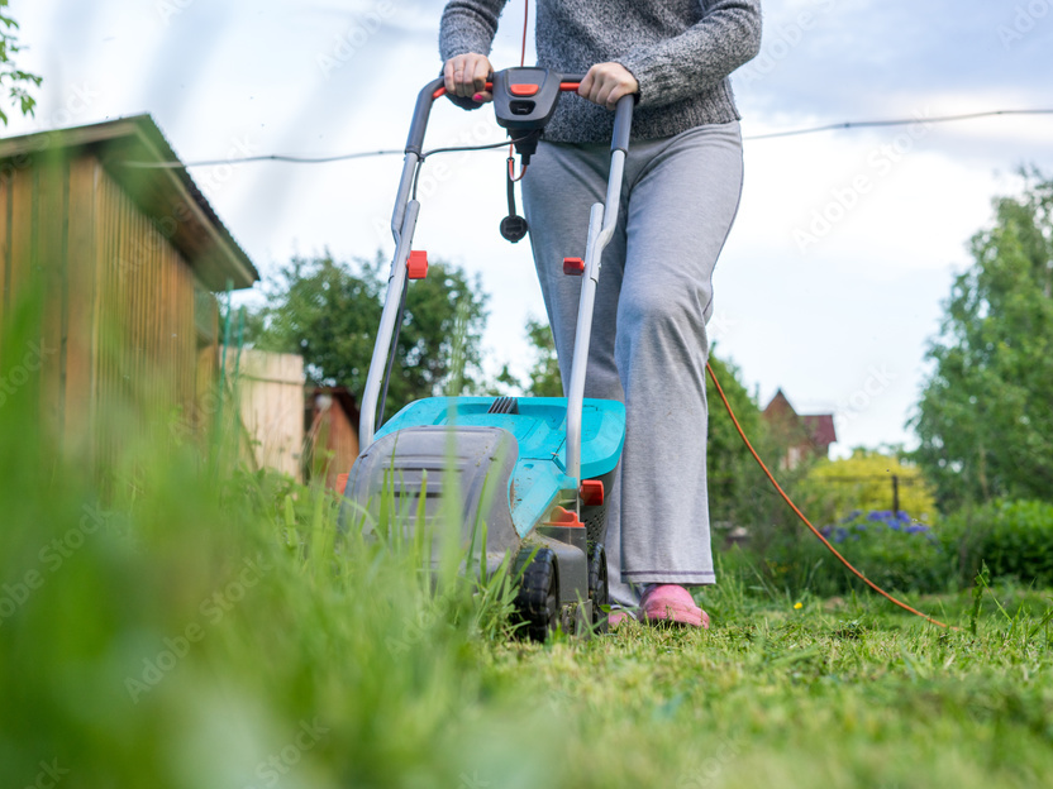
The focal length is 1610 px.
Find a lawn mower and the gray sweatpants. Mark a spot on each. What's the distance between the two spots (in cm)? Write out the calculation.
Lawn mower: pixel (500, 436), depth ≈ 256.4 cm
Gray sweatpants: pixel (643, 328), depth ≈ 290.4 cm
Gap across the image ≈ 31.9 cm
Depth gap = 290.4 - 256.4 = 34.0 cm
Straight-line distance = √(gap across the image² + depth gap²) = √(31.9² + 34.0²) = 46.6 cm
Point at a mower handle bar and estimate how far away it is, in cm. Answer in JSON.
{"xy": [587, 275], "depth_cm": 286.9}
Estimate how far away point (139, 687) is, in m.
1.55
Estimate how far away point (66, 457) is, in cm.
158.8
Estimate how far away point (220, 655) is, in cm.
160.3
